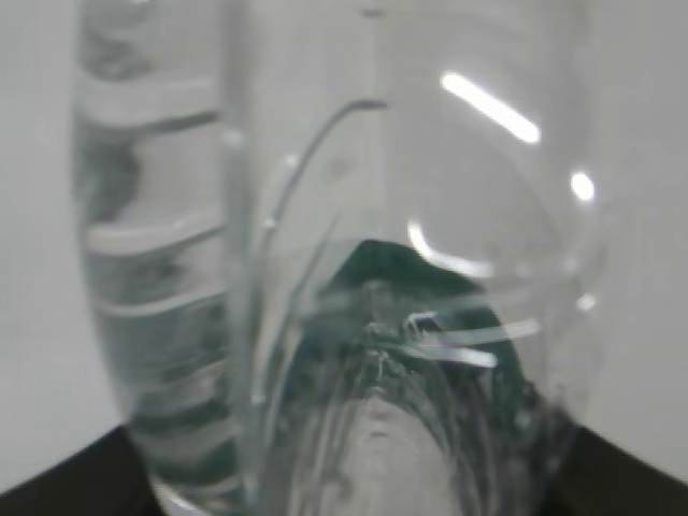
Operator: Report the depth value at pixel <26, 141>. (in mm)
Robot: 352 mm
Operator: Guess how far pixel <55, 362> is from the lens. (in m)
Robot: 0.405 m
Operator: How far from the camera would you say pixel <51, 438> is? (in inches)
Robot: 15.9 in
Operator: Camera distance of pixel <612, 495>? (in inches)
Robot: 2.4 in
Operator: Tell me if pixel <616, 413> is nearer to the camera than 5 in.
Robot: no
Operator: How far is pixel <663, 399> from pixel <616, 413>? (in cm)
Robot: 2.8 cm
